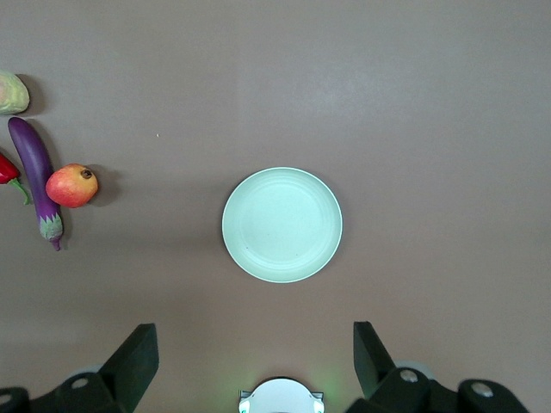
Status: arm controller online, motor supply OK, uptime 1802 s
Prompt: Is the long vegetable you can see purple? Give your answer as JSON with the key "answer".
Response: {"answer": "yes"}

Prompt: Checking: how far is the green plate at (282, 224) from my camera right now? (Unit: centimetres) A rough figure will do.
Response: ~64 centimetres

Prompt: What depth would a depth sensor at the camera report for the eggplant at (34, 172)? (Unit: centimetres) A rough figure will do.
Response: ~58 centimetres

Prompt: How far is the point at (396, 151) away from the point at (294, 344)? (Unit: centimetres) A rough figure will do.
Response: ~44 centimetres

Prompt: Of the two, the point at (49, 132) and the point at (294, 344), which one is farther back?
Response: the point at (294, 344)

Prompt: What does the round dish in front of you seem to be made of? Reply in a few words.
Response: Probably plastic or ceramic

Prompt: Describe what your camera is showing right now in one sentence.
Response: A pale green plate sits on a plain greyish surface, with an eggplant, a reddish round fruit, a red pepper and a pale green vegetable at the left, and black gripper fingers at the bottom.

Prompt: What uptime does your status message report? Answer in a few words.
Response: 1802 s

